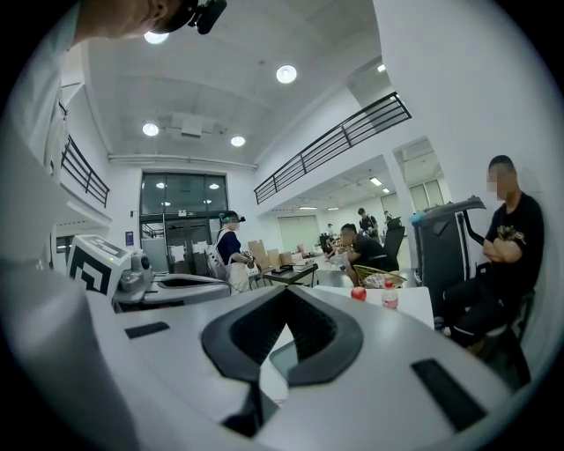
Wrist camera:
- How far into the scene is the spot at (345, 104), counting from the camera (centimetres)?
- 272.7 cm
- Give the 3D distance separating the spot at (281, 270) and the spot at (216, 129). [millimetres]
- 5372 mm
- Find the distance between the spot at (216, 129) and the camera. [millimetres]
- 4071 mm
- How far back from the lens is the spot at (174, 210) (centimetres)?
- 414.0 cm
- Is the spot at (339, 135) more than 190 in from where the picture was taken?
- no
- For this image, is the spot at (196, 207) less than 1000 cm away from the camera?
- yes
